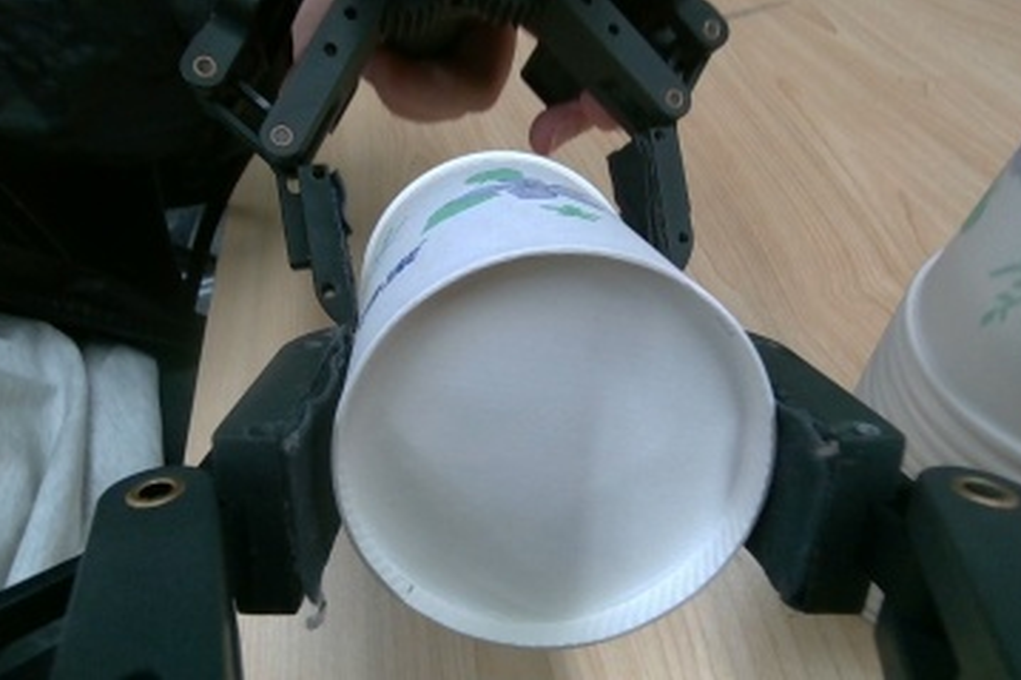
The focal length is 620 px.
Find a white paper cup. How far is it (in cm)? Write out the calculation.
Pixel: (556, 419)
Edge pixels: (379, 577), (669, 264)
Size in pixels = sqrt((669 - 379)^2 + (577 - 264)^2) = 427 px
Real size ≈ 5.3 cm
Depth = focal length * real size / size in pixels = 620 * 5.3 / 427 = 7.7 cm
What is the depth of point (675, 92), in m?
0.156
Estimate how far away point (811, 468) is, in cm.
7.3
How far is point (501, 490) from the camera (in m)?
0.079
